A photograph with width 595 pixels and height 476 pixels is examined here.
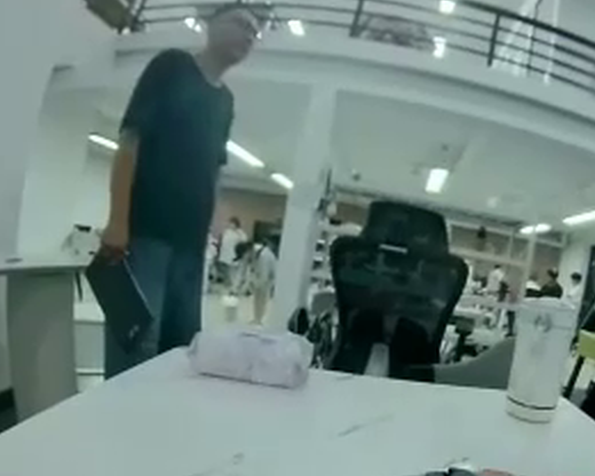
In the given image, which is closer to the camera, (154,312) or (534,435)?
(534,435)

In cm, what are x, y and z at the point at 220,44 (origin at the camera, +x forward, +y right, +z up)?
(132.8, -31.8, 71.6)

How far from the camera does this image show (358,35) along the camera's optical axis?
3.344 meters

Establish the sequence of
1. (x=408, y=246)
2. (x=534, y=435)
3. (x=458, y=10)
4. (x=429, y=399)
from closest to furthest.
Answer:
(x=534, y=435) < (x=429, y=399) < (x=408, y=246) < (x=458, y=10)

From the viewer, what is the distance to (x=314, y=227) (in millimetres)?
3111

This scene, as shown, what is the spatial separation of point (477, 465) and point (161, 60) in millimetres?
1441

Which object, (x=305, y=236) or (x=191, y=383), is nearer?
(x=191, y=383)

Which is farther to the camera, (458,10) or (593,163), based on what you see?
(458,10)

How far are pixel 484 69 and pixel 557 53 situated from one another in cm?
112.4

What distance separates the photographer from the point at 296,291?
2928mm

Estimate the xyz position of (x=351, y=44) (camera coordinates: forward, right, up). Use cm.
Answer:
(299.3, 37.1, 171.9)

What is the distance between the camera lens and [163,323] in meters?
1.312

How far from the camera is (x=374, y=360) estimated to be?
46.99 inches

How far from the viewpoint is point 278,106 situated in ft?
12.620

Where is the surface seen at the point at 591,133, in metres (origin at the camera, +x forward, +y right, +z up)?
(2.474, 2.614, 1.141)

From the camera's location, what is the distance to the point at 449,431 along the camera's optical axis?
35.6cm

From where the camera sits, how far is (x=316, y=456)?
30.9 cm

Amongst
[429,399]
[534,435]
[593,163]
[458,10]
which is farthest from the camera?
[458,10]

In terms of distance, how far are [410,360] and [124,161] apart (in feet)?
3.950

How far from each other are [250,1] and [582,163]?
3998 millimetres

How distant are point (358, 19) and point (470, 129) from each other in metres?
1.580

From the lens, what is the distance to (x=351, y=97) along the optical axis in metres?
3.196
